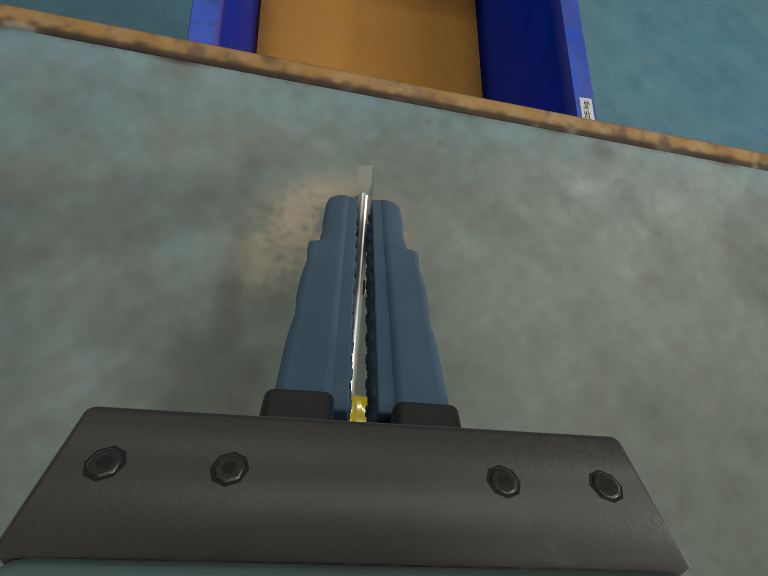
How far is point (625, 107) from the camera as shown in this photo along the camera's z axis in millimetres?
1302

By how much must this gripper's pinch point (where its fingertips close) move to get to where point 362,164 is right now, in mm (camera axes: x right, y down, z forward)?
(-2, -35, 48)

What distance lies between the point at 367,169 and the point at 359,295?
0.054 m

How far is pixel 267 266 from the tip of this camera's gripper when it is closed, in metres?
0.053

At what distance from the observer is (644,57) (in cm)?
137.7

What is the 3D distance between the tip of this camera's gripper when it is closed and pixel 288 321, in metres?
0.057

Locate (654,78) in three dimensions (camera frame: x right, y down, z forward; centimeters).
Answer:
(86.6, -67.1, 136.0)

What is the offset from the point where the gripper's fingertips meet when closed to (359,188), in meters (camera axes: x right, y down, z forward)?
(-0.001, -0.013, 0.006)

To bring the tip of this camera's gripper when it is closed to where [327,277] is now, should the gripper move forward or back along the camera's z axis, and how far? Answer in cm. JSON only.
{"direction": "back", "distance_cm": 5.4}

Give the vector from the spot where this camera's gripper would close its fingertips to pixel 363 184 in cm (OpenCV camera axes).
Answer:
(0.0, -1.5, 0.6)

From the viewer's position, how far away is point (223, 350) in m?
0.178

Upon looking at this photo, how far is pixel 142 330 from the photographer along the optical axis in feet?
0.571

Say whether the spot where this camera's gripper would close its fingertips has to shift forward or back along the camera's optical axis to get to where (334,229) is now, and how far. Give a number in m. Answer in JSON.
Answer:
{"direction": "back", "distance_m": 0.030}

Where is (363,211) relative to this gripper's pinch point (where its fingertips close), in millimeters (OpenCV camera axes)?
(0, -3, 1)

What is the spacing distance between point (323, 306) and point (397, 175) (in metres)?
0.131

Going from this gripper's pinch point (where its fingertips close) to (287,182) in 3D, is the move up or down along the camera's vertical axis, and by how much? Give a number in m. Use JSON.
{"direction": "up", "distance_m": 0.023}

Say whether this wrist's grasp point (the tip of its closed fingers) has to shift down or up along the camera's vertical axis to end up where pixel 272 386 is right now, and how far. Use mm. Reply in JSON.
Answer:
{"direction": "down", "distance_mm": 69}

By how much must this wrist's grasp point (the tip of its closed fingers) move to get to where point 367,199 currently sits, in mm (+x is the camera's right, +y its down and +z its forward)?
(2, -8, 4)

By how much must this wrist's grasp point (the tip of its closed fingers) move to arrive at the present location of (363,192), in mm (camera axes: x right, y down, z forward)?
(0, -11, 4)

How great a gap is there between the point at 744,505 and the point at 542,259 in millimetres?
151
